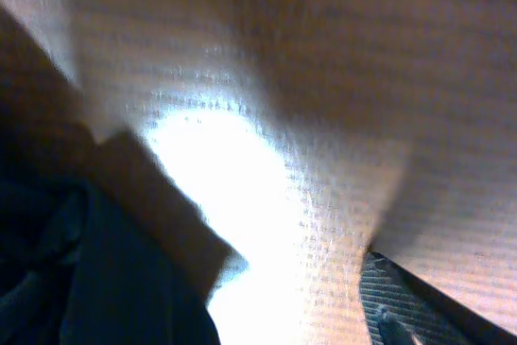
Q1. Compute the up-down displacement of the dark fabric at (21, 264) from the gripper's pointing axis in the end effector's frame. In mm, please. Roughly is fine.
A1. up 15mm

Q2. Relative to the gripper, how far over to the left or right is the dark fabric at (21, 264) in mm? Roughly is fine.
A2. left 44mm

